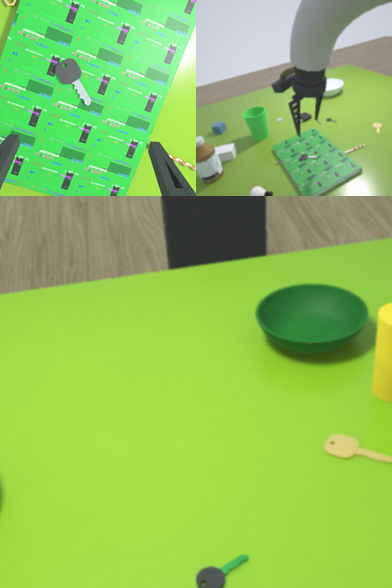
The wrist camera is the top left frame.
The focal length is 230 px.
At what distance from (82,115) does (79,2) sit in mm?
105

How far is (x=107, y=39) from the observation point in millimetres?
216

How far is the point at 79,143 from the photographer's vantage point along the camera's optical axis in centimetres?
22.6

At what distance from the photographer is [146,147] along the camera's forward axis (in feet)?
0.83

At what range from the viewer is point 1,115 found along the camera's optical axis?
211mm

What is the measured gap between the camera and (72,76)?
0.21 m

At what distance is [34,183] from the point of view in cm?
22.4

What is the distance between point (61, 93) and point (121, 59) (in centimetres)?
6.6

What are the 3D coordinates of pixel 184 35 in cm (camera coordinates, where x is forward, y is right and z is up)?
(22.8, 8.5, 6.1)

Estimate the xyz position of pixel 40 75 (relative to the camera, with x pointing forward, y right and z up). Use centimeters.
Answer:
(21.1, -5.3, 2.1)

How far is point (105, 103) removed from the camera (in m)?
0.23

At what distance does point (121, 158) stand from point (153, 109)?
0.194ft

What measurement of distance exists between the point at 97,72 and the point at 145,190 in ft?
0.47

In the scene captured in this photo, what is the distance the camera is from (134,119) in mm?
232

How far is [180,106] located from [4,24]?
19.7 cm

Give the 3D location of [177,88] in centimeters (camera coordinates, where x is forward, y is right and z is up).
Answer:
(24.9, 8.5, 1.0)

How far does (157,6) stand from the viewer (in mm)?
220

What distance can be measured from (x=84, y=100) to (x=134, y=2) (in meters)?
0.10
